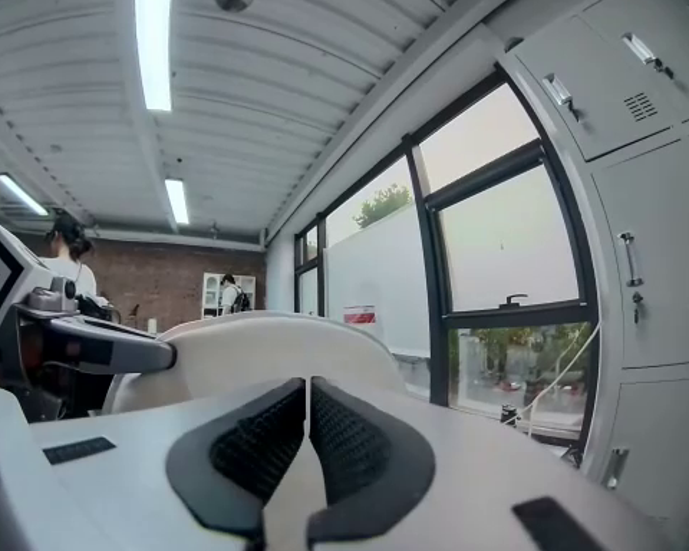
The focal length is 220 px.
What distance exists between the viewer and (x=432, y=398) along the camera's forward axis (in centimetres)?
143.2

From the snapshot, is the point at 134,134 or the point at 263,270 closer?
the point at 134,134

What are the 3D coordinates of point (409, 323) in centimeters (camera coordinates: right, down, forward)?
(55.1, 40.0, 180.2)

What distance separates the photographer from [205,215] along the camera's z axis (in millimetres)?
3396

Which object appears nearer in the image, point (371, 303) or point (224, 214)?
point (371, 303)

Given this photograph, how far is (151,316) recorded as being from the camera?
3040mm

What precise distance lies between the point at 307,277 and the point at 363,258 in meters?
1.387

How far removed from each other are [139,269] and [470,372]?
16.630 ft

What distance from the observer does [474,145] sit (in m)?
1.341

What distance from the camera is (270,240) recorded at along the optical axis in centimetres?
427.7

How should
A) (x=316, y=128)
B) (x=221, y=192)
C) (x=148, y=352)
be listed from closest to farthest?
(x=148, y=352), (x=316, y=128), (x=221, y=192)

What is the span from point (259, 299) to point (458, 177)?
156.70 inches

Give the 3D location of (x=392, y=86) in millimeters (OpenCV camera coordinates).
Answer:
(426, -1452, 1374)

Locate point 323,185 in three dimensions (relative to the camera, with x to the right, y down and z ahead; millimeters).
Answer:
(-233, -1096, 2519)

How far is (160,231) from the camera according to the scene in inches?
127.87

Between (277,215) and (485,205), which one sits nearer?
(485,205)

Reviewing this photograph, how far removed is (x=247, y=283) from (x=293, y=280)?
43.82 inches

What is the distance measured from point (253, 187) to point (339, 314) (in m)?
2.179

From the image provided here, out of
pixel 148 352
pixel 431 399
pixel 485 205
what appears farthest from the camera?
pixel 431 399

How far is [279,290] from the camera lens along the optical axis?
3753 mm

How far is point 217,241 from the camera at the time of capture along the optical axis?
3744 millimetres

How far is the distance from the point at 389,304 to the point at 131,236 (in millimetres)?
4592

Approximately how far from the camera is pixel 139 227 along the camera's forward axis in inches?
121.13
